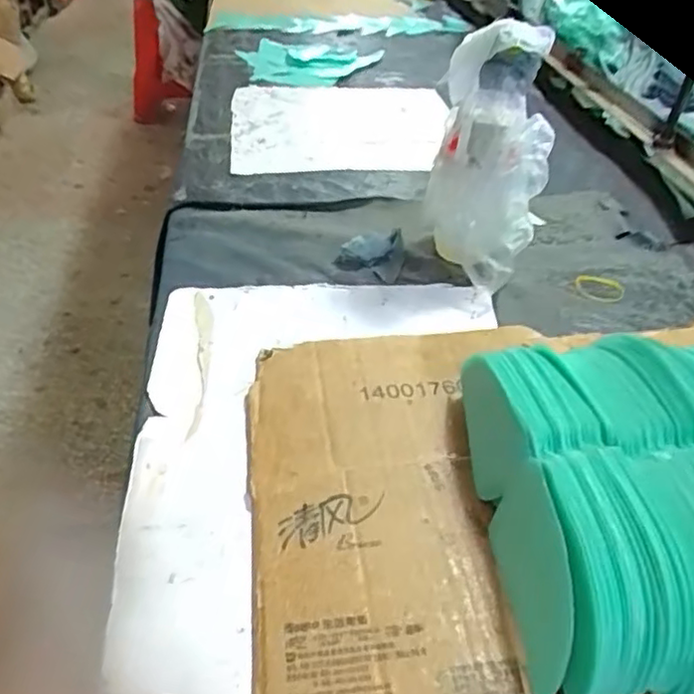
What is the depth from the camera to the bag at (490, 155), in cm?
59.8
